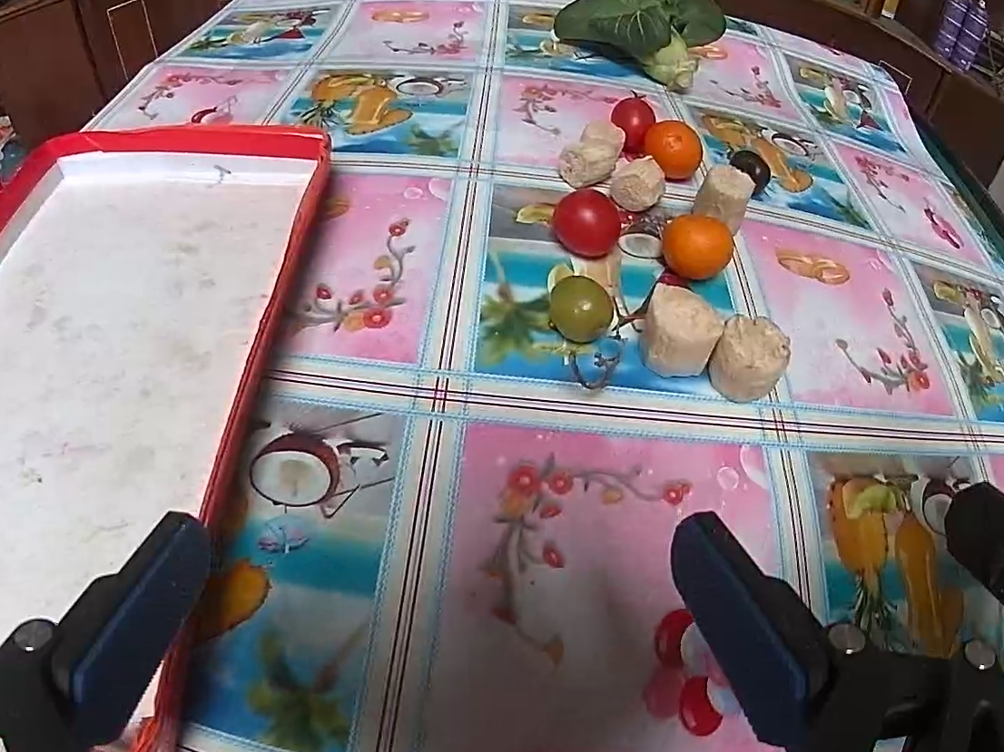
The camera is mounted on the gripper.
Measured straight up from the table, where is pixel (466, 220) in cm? 0.0 centimeters
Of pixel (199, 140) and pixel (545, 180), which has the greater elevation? pixel (199, 140)
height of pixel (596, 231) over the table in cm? 1.9 centimeters
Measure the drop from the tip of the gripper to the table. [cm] 5.2 centimeters
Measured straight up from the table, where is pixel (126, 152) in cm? 2.3 centimeters
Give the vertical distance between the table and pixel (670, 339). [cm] 2.3 centimeters
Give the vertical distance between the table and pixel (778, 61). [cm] 1.8 centimeters
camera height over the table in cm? 17.7 centimeters
